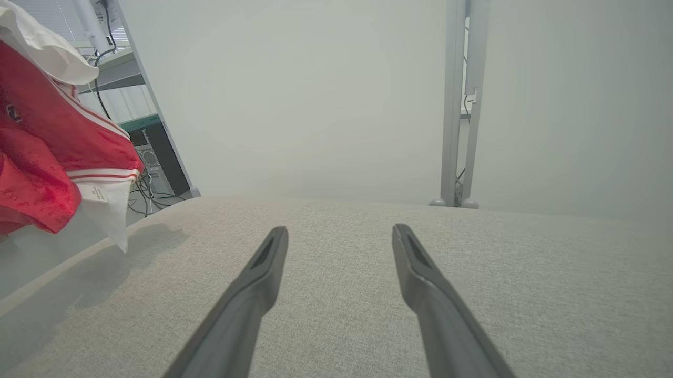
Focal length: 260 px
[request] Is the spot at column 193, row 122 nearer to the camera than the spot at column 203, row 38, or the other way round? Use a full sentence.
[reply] In this photo, of the spot at column 203, row 38 and the spot at column 193, row 122, the one closer to the camera is the spot at column 203, row 38.
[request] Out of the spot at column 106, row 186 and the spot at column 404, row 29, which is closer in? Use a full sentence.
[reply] Of the two, the spot at column 106, row 186 and the spot at column 404, row 29, the one nearest the camera is the spot at column 106, row 186.
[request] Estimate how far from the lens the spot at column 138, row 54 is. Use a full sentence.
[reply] The camera sees the spot at column 138, row 54 at a depth of 817 mm.
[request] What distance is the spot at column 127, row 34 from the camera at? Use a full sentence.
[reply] The distance between the lens and the spot at column 127, row 34 is 795 mm.
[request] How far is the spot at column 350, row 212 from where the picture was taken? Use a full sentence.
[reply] Looking through the camera, the spot at column 350, row 212 is about 404 mm away.
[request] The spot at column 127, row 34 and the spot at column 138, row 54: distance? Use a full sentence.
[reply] Measured point to point, the spot at column 127, row 34 and the spot at column 138, row 54 are 66 mm apart.
